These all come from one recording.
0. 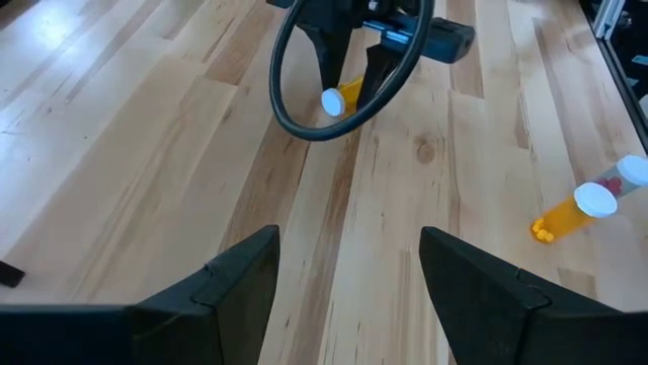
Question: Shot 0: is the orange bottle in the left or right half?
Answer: Right

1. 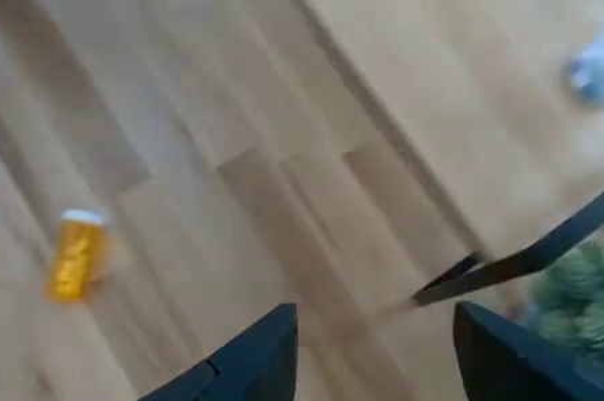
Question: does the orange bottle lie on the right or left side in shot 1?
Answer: Left

